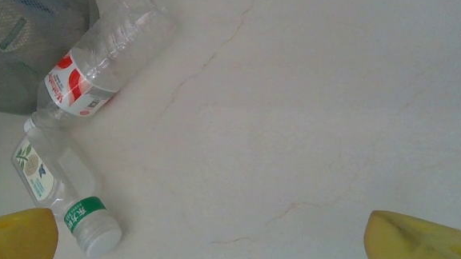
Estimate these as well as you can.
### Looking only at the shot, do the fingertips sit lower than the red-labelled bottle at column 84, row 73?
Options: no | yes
yes

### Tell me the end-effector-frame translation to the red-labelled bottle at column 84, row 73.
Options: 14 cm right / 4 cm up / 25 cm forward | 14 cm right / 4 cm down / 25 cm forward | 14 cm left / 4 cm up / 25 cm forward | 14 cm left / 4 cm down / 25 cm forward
14 cm left / 4 cm down / 25 cm forward

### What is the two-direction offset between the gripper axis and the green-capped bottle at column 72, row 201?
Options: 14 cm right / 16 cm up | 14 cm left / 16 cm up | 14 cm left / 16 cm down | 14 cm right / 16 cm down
14 cm left / 16 cm down

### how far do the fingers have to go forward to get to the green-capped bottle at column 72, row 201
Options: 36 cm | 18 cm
18 cm

